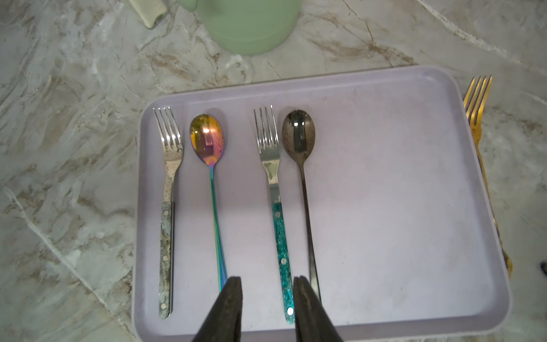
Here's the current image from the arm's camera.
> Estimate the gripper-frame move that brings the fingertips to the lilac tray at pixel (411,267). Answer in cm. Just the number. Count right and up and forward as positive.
14.8, -8.5, 7.6
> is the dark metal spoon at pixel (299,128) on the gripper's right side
Yes
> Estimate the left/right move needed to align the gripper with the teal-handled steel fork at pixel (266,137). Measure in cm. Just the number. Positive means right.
-0.5
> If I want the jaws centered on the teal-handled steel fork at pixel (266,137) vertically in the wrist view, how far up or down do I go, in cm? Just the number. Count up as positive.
2.1
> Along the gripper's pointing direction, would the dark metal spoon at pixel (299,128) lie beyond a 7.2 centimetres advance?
Yes
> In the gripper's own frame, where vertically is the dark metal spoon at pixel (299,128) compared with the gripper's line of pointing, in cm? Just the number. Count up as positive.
3.5
